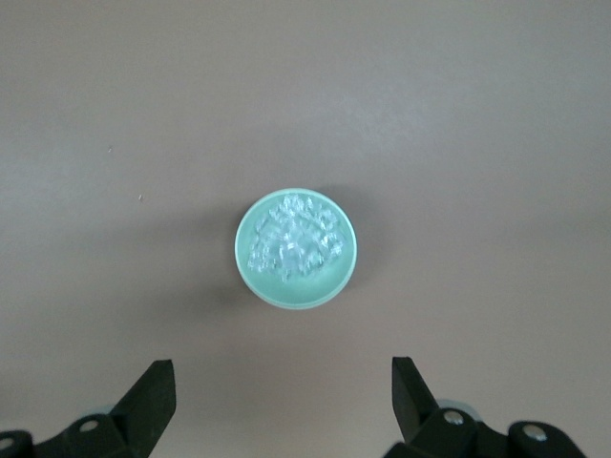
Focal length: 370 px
From this photo, how wide is the smooth matt green bowl?
Answer:
5.2 in.
